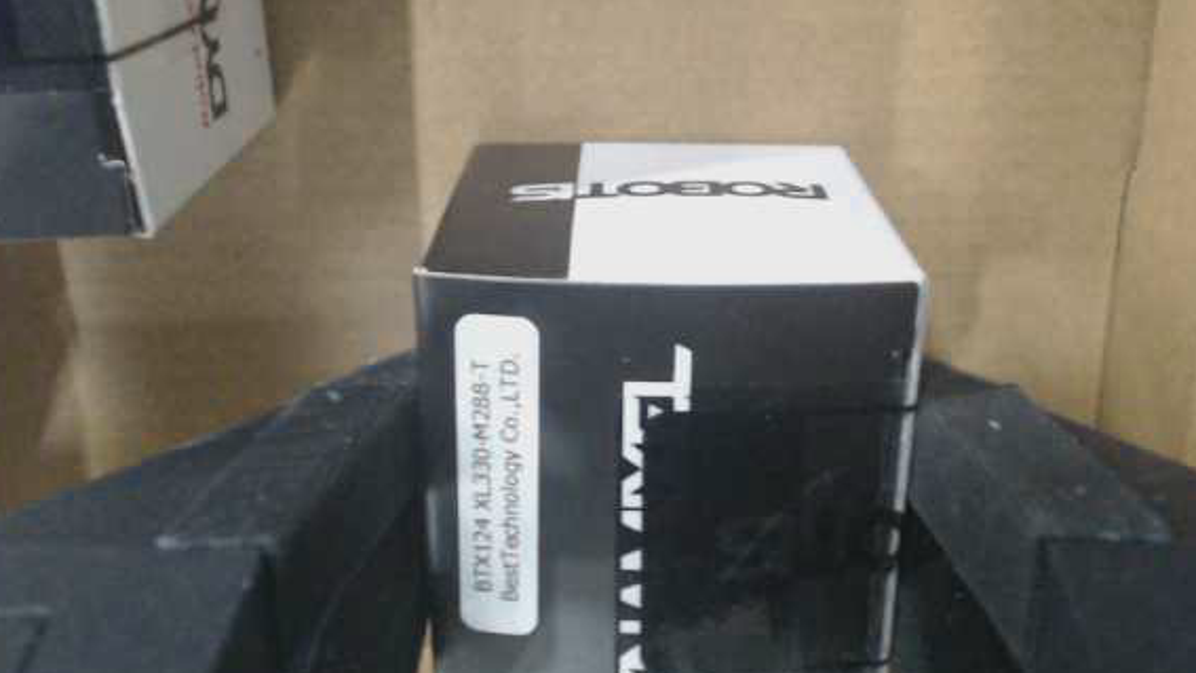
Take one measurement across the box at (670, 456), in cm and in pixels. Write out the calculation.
True size ≈ 4.6 cm
Endpoints: (429, 456), (908, 456)
Size in pixels = 908 − 429 = 479 px
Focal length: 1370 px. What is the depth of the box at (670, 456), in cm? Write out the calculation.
Distance = focal length × true size / size in pixels = 1370 × 4.6 / 479 = 13.2 cm
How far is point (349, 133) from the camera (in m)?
0.175
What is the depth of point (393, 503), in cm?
13.0
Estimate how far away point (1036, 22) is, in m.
0.170
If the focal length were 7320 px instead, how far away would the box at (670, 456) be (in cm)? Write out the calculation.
Distance = focal length × true size / size in pixels = 7320 × 4.6 / 479 = 70.3 cm
